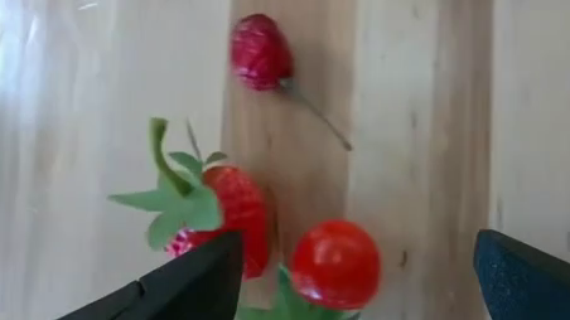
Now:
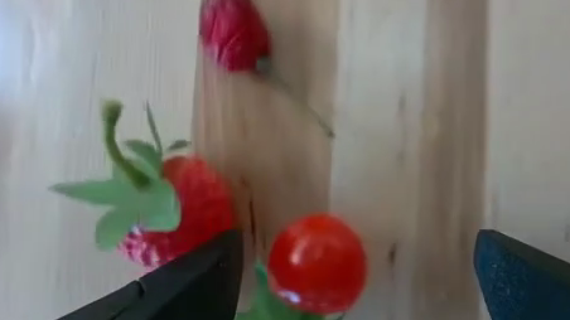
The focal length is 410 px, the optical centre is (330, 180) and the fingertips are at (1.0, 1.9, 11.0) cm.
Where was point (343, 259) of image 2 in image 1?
[360, 260]
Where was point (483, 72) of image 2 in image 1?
[488, 90]
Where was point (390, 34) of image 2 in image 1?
[403, 56]
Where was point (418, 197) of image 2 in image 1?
[428, 205]
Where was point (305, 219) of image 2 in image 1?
[325, 224]
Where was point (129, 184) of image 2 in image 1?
[175, 192]
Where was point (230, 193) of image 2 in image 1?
[262, 199]
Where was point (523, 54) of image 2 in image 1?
[525, 72]
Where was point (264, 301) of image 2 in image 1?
[285, 299]
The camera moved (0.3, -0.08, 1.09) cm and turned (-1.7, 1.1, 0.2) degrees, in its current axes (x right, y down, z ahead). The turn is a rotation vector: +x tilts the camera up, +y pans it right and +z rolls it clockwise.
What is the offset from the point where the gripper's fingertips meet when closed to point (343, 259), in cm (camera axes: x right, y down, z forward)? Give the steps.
Match in image 1: (360, 260)
Lens distortion: small, but the parallax is too slight for a reliable depth
Depth by eye ~ 10.2 cm
Right of the camera = (x - centre x) * depth / focal length = (343 - 330) * 10.2 / 410 = 0.3 cm
Down from the camera = (y - centre y) * depth / focal length = (259 - 180) * 10.2 / 410 = 2.0 cm
Offset = (right, down, depth) - fingertips = (0.3, 2.0, 10.2) - (1.0, 1.9, 11.0) = (-0.7, 0.1, -0.8) cm
Would closing now pinch that exact spot? yes
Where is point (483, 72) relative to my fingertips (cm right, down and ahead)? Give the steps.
Match in image 1: (488, 90)
Lens distortion: small
Corrected for the turn = (488, 90) rotated by (1.7, -1.1, -0.2) degrees = (480, 77)
Shift in y = 77 - 72 = 5 px, too small to triangulate
Depth by eye ~ 11.8 cm
Right of the camera = (x - centre x) * depth / focal length = (483 - 330) * 11.8 / 410 = 4.4 cm
Down from the camera = (y - centre y) * depth / focal length = (72 - 180) * 11.8 / 410 = -3.1 cm
Offset = (right, down, depth) - fingertips = (4.4, -3.1, 11.8) - (1.0, 1.9, 11.0) = (3.4, -5.0, 0.8) cm
Would closing now pinch that exact spot? no
